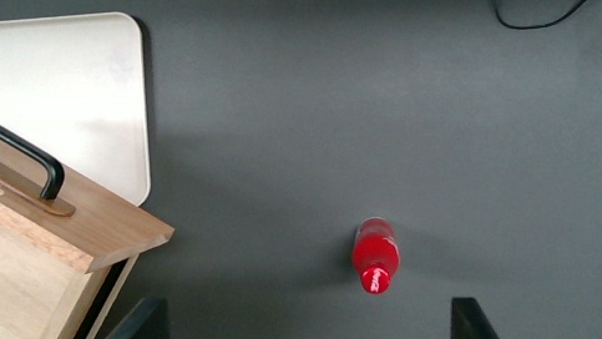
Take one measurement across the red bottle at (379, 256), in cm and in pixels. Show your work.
True size: about 5.0 cm
Opposite edges: (352, 256), (399, 256)
Size in pixels = 399 - 352 = 47 px
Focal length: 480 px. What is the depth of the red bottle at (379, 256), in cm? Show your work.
Distance = focal length * true size / size in pixels = 480 * 5.0 / 47 = 51.1 cm
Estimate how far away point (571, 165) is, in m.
0.615
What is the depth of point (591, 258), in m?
0.617
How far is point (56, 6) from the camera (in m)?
0.655
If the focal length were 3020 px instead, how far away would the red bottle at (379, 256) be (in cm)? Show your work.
Distance = focal length * true size / size in pixels = 3020 * 5.0 / 47 = 321.3 cm
